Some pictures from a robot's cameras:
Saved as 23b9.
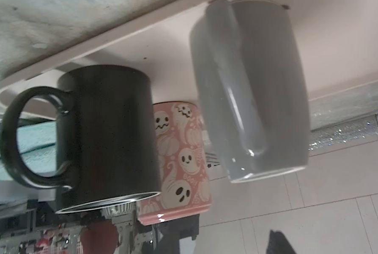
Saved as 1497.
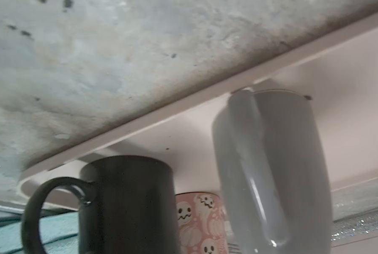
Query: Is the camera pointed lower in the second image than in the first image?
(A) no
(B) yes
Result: A
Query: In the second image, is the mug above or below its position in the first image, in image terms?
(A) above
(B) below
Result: B
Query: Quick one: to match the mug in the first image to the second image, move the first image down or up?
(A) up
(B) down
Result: B
